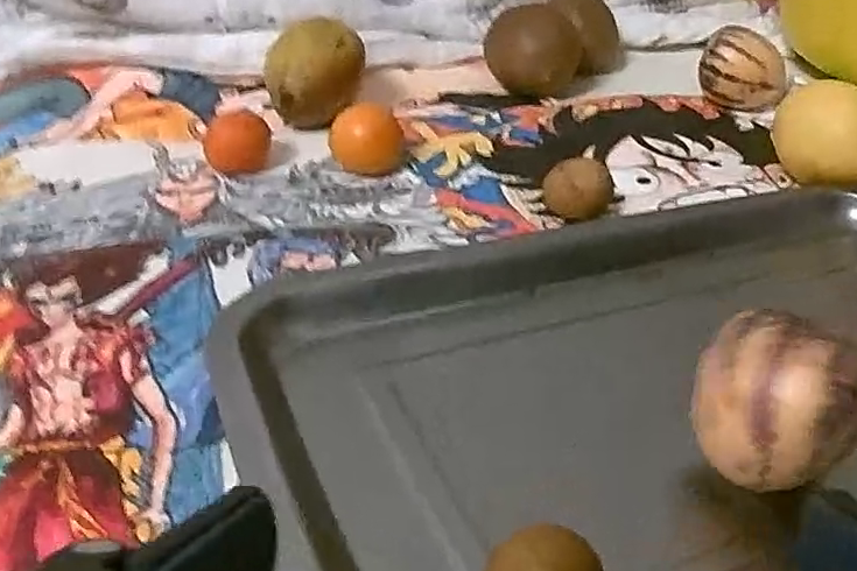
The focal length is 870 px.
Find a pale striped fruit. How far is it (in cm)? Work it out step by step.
Location: (777, 399)
Opposite edges: (757, 492), (801, 317)
Apparent size = √((801 - 757)² + (492 - 317)²) = 180 px
Actual size ≈ 4.6 cm
Distance from the camera = focal length × actual size / apparent size = 870 × 4.6 / 180 = 22.2 cm
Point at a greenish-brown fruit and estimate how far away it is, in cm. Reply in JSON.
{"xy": [313, 68], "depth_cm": 42.6}
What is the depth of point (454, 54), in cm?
54.2
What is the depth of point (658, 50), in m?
0.606
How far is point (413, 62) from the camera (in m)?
0.529
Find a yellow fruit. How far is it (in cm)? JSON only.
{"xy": [833, 131], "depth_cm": 39.9}
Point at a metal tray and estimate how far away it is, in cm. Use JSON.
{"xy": [483, 364], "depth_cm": 28.2}
